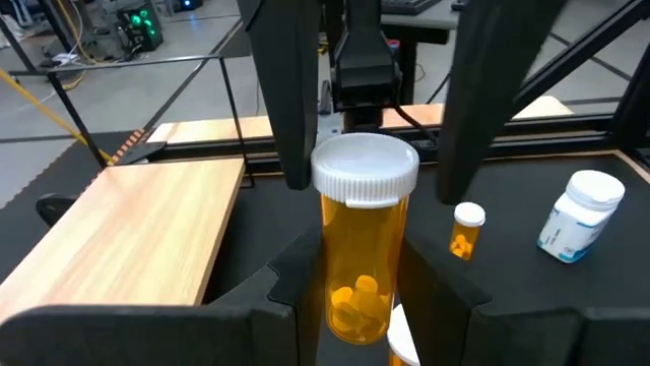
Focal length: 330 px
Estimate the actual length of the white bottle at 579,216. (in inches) It's about 3.6 inches long.
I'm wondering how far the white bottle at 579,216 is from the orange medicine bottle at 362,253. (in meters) Around 0.302 meters, point to point.
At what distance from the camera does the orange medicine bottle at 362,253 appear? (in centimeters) About 8.4 centimeters.
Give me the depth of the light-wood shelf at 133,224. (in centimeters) Around 35.2 centimeters.
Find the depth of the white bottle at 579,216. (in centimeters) 29.3 centimeters or so.
